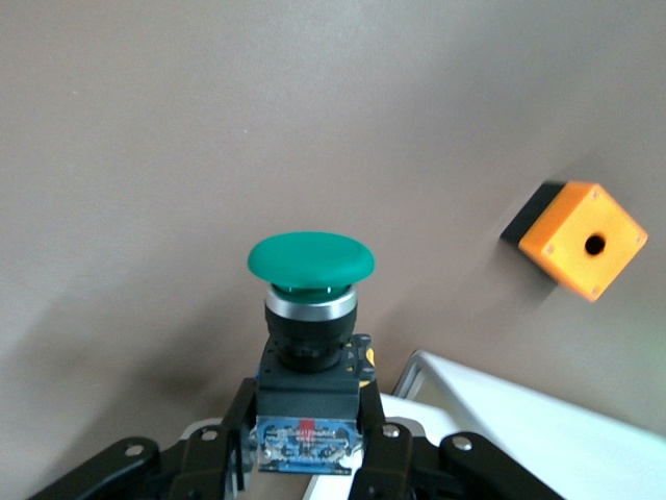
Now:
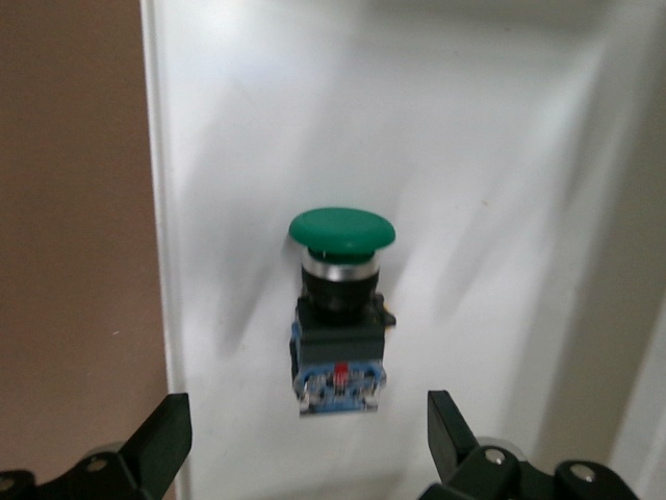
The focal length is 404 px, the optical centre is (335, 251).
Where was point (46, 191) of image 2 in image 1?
[139, 380]
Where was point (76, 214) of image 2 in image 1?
[150, 396]
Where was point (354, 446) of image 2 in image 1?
out of view
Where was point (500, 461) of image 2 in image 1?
on the gripper
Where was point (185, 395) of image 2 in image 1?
on the gripper
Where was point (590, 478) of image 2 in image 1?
on the gripper
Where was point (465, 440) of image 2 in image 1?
on the gripper
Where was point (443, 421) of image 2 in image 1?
on the gripper
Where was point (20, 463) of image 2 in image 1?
out of view
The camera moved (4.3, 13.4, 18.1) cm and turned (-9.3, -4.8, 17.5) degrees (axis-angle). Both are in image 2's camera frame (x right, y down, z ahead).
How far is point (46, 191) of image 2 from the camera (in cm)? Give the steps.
In image 1: (139, 380)
Lens distortion: small
Corrected for the turn = (139, 380) rotated by (9.3, 4.8, -17.5) degrees = (221, 352)
Parallax in x = 221 - 46 = 175 px
Pixels from centre = 221 - 335 = -114 px
Depth = (focal length * move right - pixels from centre * move ahead) / parallax = (404 * 4.3 - (-114) * 18.1) / 175 = (1737.2 - (-2063.4)) / 175 = 3800.6 / 175 = 21.7 cm
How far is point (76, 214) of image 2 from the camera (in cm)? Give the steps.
In image 1: (150, 396)
Lens distortion: small
Corrected for the turn = (150, 396) rotated by (9.3, 4.8, -17.5) degrees = (235, 363)
Parallax in x = 235 - 76 = 159 px
Pixels from centre = 235 - 335 = -100 px
Depth = (focal length * move right - pixels from centre * move ahead) / parallax = (404 * 4.3 - (-100) * 18.1) / 159 = (1737.2 - (-1810)) / 159 = 3547.2 / 159 = 22.3 cm
